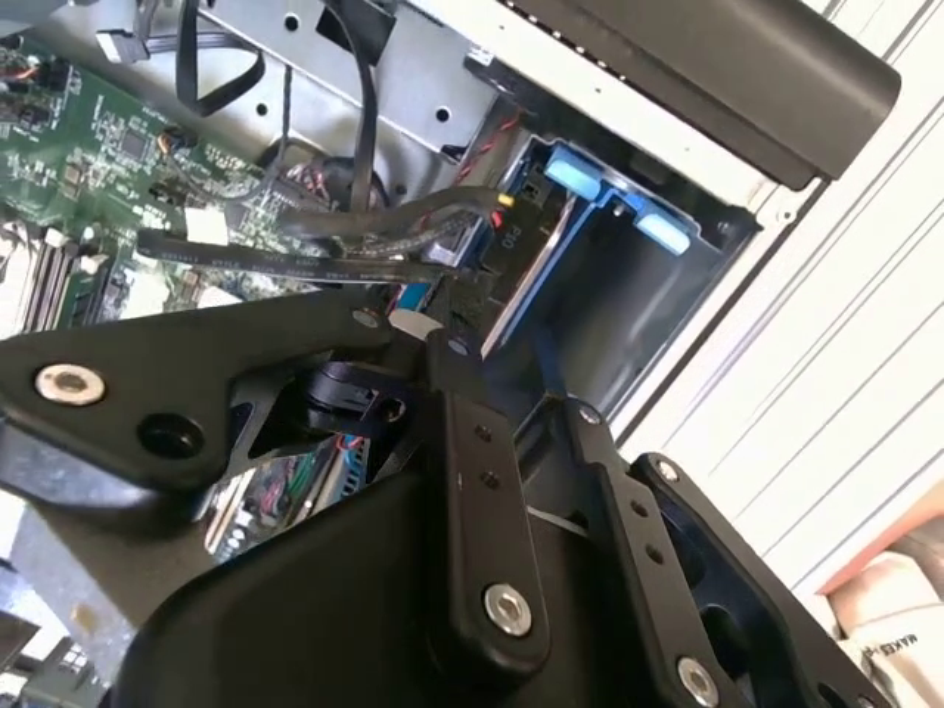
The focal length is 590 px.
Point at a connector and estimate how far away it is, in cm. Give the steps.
Position in the image: (123, 47)
Endpoints: (101, 47), (146, 47)
Apparent size = 146 − 101 = 45 px
True size ≈ 2.1 cm
Depth = focal length × true size ÷ apparent size = 590 × 2.1 ÷ 45 = 27.5 cm
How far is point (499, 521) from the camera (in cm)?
7.6
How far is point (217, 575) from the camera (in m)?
0.061
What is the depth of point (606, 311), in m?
0.244
